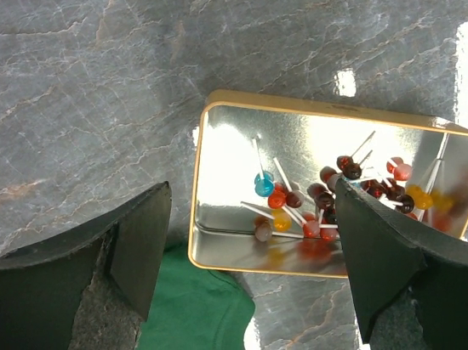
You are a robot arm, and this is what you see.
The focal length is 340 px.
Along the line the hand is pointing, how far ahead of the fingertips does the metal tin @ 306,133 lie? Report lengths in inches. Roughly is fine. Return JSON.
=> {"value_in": 3}
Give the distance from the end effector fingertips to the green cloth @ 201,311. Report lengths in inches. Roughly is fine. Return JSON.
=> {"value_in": 7}
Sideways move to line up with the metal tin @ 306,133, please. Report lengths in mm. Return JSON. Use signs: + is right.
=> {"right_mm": 40}
